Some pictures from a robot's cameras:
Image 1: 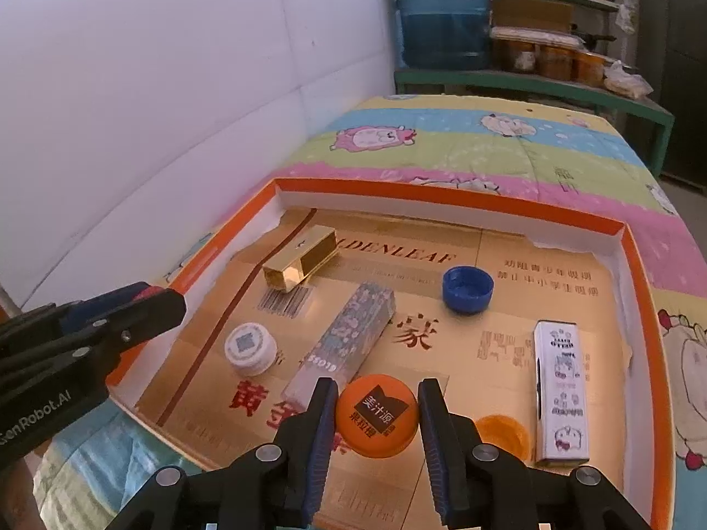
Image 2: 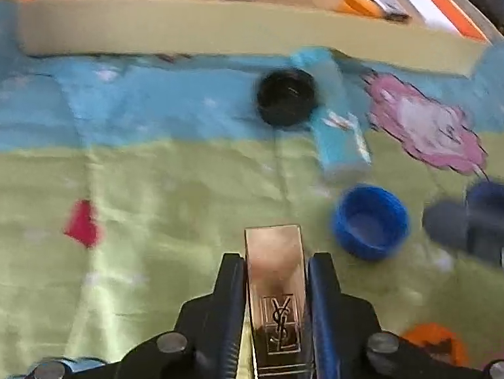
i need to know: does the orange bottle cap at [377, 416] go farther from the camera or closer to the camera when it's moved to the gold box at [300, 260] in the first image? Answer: Farther
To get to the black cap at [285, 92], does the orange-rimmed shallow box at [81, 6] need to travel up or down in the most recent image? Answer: Down
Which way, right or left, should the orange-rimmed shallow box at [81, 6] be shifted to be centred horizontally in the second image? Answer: Right
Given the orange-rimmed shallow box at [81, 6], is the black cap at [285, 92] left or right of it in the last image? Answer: Right
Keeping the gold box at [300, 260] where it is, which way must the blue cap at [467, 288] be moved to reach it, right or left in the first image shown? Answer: Left
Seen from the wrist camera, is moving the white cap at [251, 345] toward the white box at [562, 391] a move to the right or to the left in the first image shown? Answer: Right
